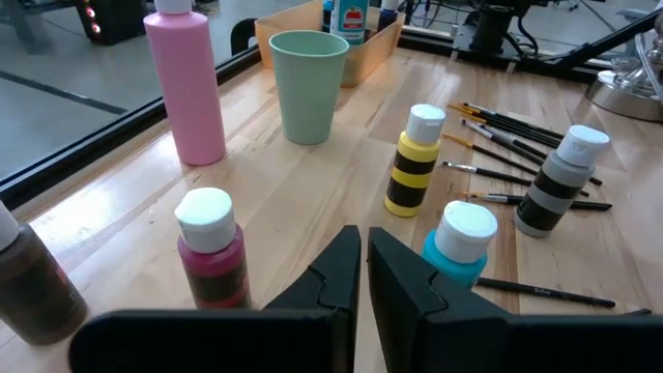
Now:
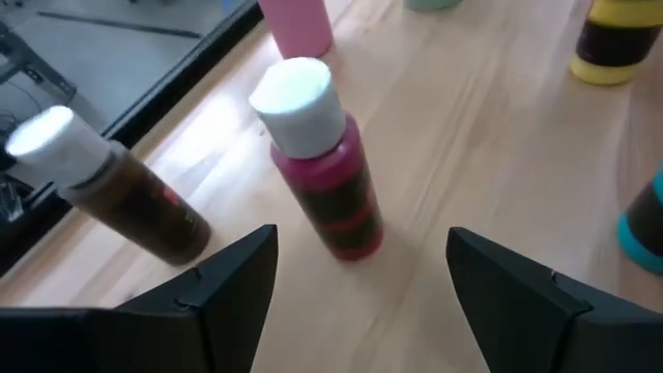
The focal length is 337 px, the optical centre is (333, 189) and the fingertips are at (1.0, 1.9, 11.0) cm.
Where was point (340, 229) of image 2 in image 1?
[220, 306]
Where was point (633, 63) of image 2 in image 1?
[415, 206]
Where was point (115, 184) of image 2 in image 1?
[16, 261]
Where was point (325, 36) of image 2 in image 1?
[221, 148]
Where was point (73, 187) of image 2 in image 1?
out of view
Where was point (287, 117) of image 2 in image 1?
[200, 227]
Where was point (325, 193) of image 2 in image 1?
[214, 278]
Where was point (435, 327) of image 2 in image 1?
out of view
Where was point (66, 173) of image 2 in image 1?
out of view
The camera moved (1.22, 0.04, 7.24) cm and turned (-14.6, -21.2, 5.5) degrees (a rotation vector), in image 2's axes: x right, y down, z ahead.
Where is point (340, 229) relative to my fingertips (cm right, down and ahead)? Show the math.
Match in image 1: (220, 306)
Lens distortion: small, but the point shifts too little to triangulate reliably
Estimated depth ≈ 15.1 cm
Right of the camera = (x - centre x) × depth / focal length = (340 - 333) × 15.1 / 337 = 0.3 cm
Down from the camera = (y - centre y) × depth / focal length = (229 - 189) × 15.1 / 337 = 1.8 cm
Offset = (right, down, depth) - fingertips = (0.3, 1.8, 15.1) - (1.0, 1.9, 11.0) = (-0.7, -0.1, 4.1) cm
Between the fingers? no
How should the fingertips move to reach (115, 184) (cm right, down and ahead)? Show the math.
Match in image 1: (16, 261)
Lens distortion: small
Without the rotation = (16, 261) rotated by (14.6, 21.2, -5.5) degrees = (204, 185)
Shift in x = 204 - 115 = 89 px
Pixels from centre = 204 - 333 = -129 px
Depth = (focal length × move right - pixels from centre × move ahead) / shift = (337 × 1.22 - (-129) × 7.24) / 89 = (411.14 - (-933.96)) / 89 = 1345.1 / 89 = 15.1 cm
Right of the camera = (x - centre x) × depth / focal length = (115 - 333) × 15.1 / 337 = -9.8 cm
Down from the camera = (y - centre y) × depth / focal length = (184 - 189) × 15.1 / 337 = -0.2 cm
Offset = (right, down, depth) - fingertips = (-9.8, -0.2, 15.1) - (1.0, 1.9, 11.0) = (-10.8, -2.1, 4.1) cm
Between the fingers? no
